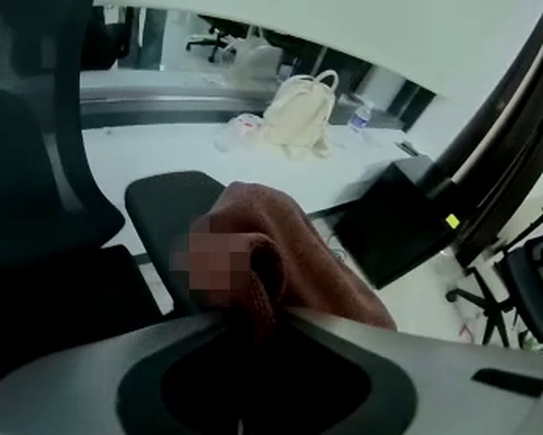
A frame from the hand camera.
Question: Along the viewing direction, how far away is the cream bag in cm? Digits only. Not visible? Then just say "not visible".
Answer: 70.0

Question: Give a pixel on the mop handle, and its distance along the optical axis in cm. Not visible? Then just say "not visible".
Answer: not visible

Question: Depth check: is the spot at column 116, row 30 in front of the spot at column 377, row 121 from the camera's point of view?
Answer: yes

